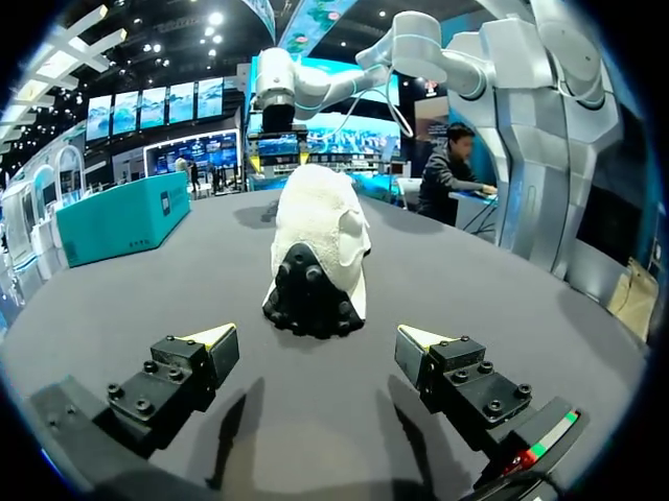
Could you figure out which of point (211, 93) and point (465, 211) is farther away?
Answer:
Measured from the camera, the farther of point (211, 93) and point (465, 211) is point (211, 93).
How far is point (223, 270) away from point (465, 211)?
Answer:
From point (223, 270) to point (465, 211) it is 122.8 centimetres.
What is the direct line distance between point (344, 396) and point (211, 93)?
Answer:
Measured in 3D, the distance from point (344, 396) to point (211, 93) is 595.4 centimetres.
